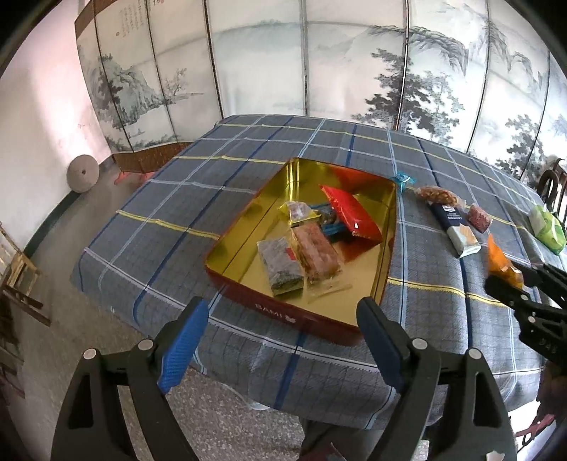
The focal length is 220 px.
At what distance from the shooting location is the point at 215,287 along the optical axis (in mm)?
241

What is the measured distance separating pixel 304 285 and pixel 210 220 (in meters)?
0.183

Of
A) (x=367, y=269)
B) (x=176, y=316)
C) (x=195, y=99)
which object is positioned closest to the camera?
(x=176, y=316)

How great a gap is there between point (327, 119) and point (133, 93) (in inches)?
59.82

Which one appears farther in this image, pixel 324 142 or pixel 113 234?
pixel 324 142

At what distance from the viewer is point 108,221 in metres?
0.350

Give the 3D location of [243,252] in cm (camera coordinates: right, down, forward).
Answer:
(-5.1, 1.5, 28.1)

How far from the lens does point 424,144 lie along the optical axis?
0.517 meters

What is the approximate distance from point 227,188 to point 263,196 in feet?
0.381

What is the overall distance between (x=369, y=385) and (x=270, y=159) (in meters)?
0.436

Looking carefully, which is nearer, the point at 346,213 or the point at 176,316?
the point at 176,316

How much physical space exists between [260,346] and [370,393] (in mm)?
120

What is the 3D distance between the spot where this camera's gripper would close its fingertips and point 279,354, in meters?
0.101

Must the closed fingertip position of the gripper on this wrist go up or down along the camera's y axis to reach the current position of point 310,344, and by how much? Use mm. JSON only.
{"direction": "down", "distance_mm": 69}

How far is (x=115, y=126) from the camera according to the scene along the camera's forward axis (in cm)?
129.8

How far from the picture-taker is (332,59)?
77.8 centimetres

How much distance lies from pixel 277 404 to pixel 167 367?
18.1 centimetres

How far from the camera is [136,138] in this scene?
1394 millimetres

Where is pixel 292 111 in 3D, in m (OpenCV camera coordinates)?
(0.053, -0.723, 1.071)

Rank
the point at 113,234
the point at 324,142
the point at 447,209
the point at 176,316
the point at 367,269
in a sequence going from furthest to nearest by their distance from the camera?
the point at 324,142 > the point at 113,234 > the point at 447,209 > the point at 367,269 > the point at 176,316

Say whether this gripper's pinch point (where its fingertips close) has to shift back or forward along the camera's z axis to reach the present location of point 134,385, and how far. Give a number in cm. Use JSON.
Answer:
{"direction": "back", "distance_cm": 8.5}

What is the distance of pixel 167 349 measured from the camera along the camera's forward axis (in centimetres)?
6.6

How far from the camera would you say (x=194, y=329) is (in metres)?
0.089

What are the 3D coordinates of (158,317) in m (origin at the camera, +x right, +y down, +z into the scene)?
(-0.150, 0.093, 0.222)

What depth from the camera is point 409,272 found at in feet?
0.808

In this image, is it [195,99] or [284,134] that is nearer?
[284,134]

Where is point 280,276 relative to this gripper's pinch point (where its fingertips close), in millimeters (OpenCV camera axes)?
(-2, 2, 92)
